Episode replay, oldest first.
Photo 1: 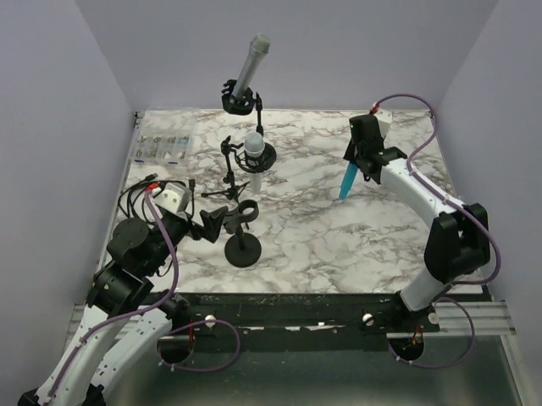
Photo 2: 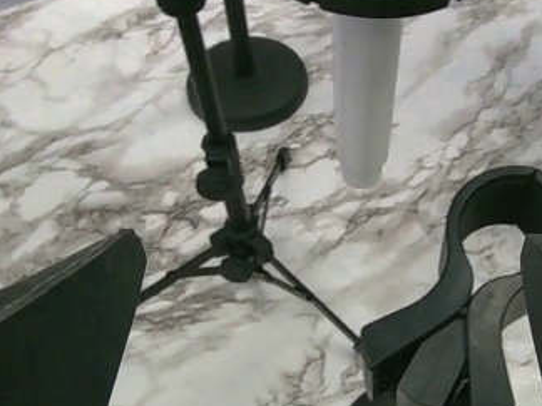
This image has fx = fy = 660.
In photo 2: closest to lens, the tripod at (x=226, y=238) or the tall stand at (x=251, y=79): The tripod
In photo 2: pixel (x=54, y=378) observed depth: 11.3 centimeters
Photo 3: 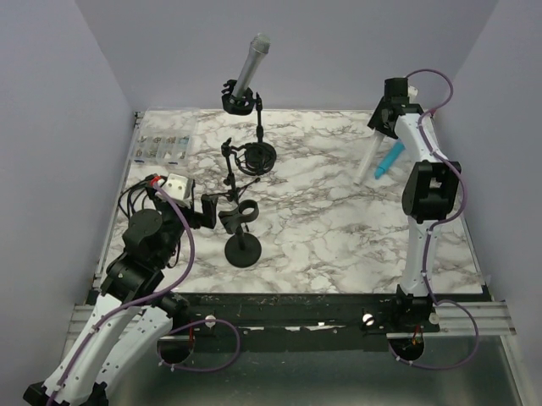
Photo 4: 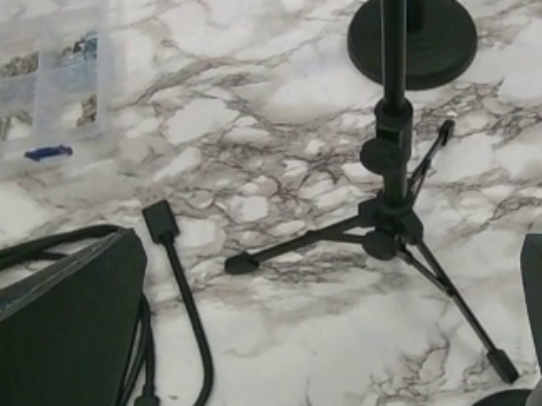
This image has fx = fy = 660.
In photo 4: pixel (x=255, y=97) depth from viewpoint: 54.0 centimeters
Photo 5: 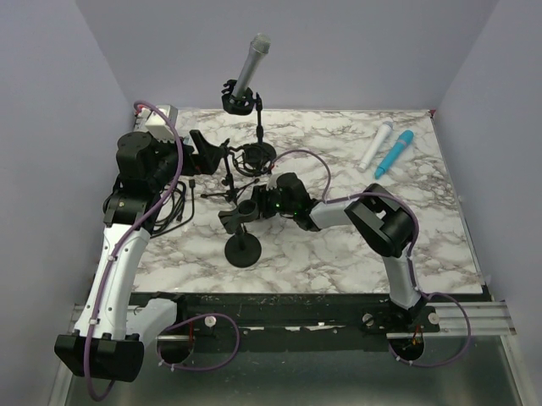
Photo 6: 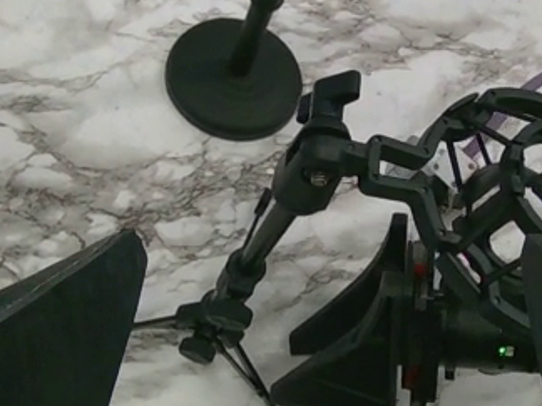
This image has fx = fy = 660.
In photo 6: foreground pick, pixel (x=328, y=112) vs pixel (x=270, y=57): Pixel (x=328, y=112)
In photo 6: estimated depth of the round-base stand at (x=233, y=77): 52.3 centimeters
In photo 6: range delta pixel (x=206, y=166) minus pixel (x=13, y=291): 39.4 centimeters
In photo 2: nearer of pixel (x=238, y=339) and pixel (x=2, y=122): Pixel (x=238, y=339)
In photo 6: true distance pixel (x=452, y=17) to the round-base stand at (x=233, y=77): 25.3 centimeters
